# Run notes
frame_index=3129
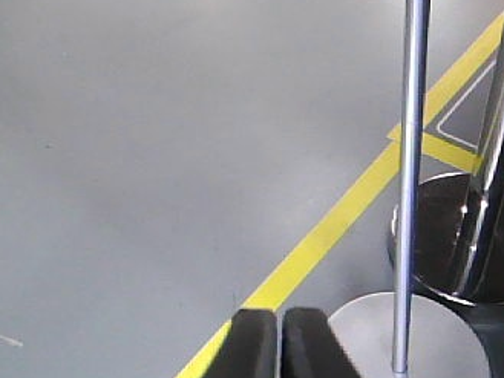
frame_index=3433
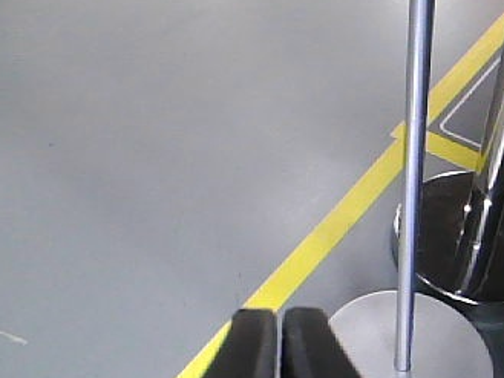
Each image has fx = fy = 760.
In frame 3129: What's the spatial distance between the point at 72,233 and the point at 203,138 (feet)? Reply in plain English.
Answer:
It's about 1.0 feet.
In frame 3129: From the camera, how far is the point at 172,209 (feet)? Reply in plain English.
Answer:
That's 4.6 feet.
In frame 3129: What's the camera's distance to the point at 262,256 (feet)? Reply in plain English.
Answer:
Somewhere near 4.2 feet.
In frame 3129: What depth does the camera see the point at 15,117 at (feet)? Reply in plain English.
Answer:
The depth is 5.4 feet.
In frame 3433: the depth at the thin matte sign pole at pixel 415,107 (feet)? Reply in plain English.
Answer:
It's roughly 2.5 feet from the lens.
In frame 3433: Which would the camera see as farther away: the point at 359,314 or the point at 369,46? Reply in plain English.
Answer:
The point at 369,46.
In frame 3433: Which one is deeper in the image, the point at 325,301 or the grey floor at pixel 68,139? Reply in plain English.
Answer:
Farther: the grey floor at pixel 68,139
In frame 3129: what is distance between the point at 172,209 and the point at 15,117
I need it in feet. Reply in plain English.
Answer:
Just about 1.5 feet.
